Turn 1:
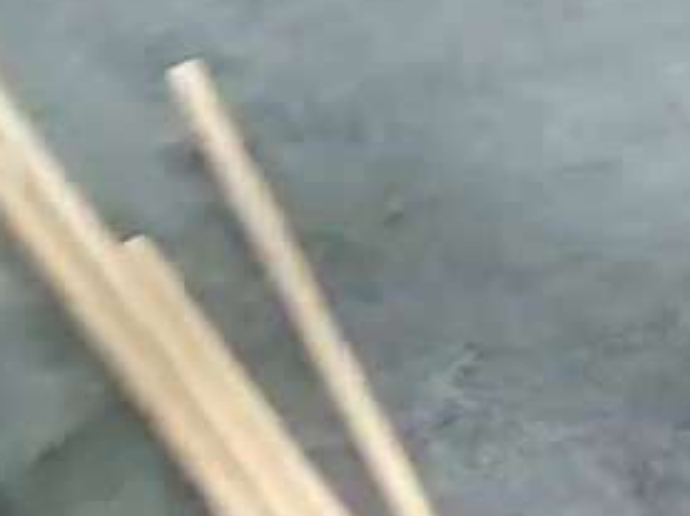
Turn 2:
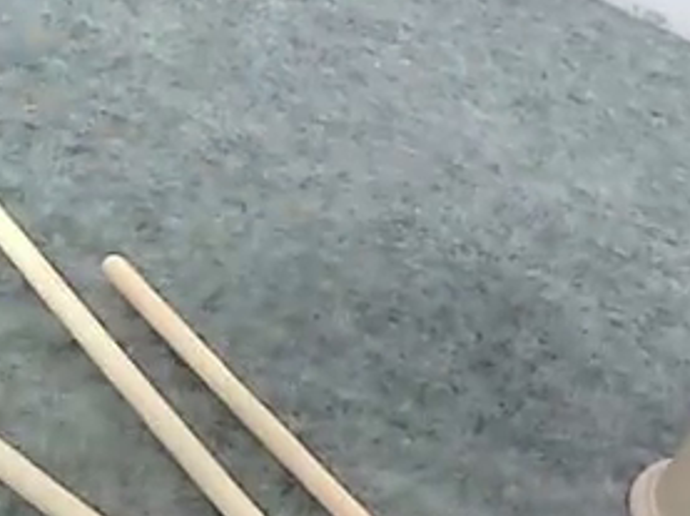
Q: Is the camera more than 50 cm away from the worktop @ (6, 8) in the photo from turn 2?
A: No
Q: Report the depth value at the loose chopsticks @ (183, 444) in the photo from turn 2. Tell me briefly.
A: It's 23.3 cm away.
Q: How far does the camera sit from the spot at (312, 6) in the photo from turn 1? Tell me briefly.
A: 29.1 cm from the camera.
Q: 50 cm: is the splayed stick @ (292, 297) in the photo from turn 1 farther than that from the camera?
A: No
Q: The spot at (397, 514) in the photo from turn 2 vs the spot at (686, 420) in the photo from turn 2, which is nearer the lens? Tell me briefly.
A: The spot at (397, 514) in the photo from turn 2 is closer.
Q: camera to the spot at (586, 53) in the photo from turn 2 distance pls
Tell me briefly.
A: Looks like 39.1 cm.
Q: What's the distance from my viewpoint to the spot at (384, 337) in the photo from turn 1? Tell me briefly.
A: 23.4 cm.
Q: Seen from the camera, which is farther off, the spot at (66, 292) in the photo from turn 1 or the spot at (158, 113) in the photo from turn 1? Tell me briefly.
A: the spot at (158, 113) in the photo from turn 1
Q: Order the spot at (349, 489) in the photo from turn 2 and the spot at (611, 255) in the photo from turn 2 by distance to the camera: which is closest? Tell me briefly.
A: The spot at (349, 489) in the photo from turn 2, it seems.
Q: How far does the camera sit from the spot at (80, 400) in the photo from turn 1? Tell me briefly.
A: Roughly 20.4 cm.
